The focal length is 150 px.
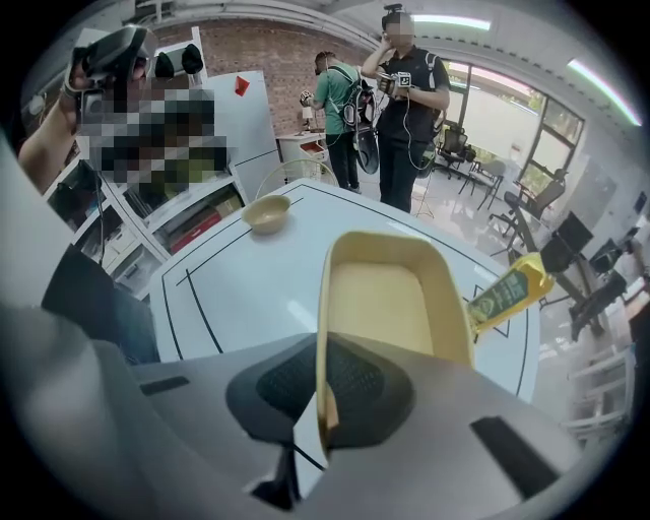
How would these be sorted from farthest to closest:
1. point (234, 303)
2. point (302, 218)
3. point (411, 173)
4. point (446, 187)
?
point (446, 187) > point (411, 173) > point (302, 218) > point (234, 303)

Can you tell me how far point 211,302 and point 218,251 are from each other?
135 mm

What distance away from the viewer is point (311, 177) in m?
2.068

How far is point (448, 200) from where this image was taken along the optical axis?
1847 millimetres

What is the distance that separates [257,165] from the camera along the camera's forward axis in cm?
137.9

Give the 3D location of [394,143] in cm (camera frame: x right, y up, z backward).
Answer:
(44.8, 72.4, -79.3)

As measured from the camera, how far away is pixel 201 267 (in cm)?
29.4

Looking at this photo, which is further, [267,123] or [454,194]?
[454,194]

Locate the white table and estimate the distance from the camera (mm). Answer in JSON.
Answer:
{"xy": [244, 284], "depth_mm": 262}

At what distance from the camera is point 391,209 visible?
1.207 ft

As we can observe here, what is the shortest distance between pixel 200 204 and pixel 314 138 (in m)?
1.666

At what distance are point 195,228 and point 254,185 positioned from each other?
2.537ft

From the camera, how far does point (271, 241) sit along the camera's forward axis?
331mm

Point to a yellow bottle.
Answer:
[508, 294]

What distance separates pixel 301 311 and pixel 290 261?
0.102 m

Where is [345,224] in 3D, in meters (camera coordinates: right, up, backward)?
(0.050, 0.075, -0.345)

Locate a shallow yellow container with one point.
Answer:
[397, 300]

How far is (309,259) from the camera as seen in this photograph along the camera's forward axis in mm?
289

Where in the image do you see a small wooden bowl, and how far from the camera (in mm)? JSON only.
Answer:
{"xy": [267, 213], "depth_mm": 373}

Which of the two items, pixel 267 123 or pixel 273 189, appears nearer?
pixel 267 123

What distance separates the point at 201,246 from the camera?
13.38 inches
